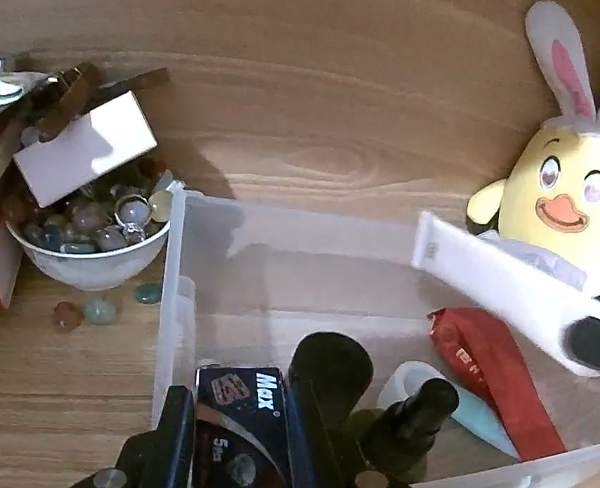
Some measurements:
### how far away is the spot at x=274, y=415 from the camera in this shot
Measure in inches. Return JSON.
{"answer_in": 4.5}

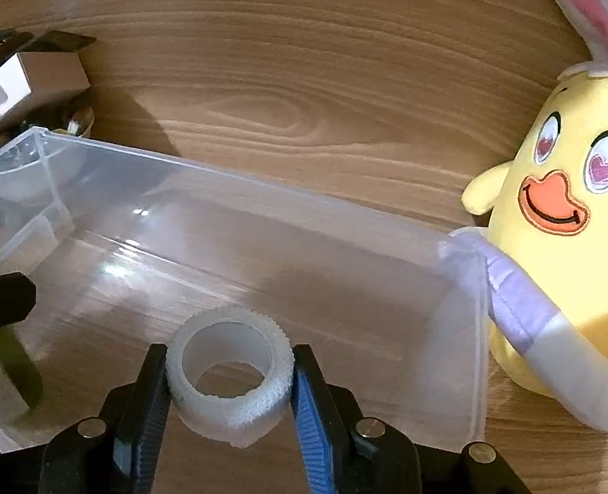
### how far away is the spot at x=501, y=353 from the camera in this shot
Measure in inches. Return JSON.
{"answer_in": 6.6}

